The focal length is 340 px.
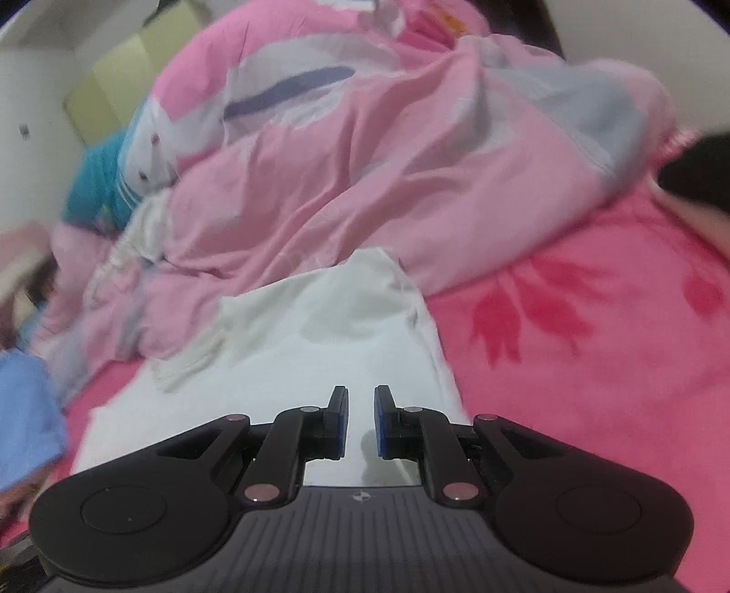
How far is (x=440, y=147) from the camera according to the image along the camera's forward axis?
27.7cm

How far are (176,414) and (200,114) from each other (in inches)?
19.86

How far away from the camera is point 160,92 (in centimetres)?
47.8

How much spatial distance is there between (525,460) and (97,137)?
2373 mm

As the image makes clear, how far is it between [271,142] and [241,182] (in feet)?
0.191

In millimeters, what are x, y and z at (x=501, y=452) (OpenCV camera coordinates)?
(31, 31, 69)

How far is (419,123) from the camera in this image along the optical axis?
0.294 m

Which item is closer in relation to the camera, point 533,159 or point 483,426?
point 483,426

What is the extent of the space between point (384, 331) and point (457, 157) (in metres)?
0.175

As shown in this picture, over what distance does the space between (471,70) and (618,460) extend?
36.0 centimetres

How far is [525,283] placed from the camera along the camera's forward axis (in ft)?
0.787

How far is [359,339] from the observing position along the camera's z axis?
0.246 metres

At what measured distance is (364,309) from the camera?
0.262 meters

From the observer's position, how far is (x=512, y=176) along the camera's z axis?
0.266 metres

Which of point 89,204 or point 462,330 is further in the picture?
point 89,204

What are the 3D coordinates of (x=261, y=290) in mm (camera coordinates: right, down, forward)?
(-94, -22, 306)

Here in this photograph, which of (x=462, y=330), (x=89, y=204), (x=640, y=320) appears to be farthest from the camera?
(x=89, y=204)

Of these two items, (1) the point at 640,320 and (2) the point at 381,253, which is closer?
(1) the point at 640,320

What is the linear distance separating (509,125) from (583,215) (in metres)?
0.117

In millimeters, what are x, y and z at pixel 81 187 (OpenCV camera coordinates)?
(-687, -309, 581)

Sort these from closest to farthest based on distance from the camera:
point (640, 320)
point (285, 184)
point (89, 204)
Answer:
point (640, 320)
point (285, 184)
point (89, 204)

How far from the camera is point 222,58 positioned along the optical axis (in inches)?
16.69

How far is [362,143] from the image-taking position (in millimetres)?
313
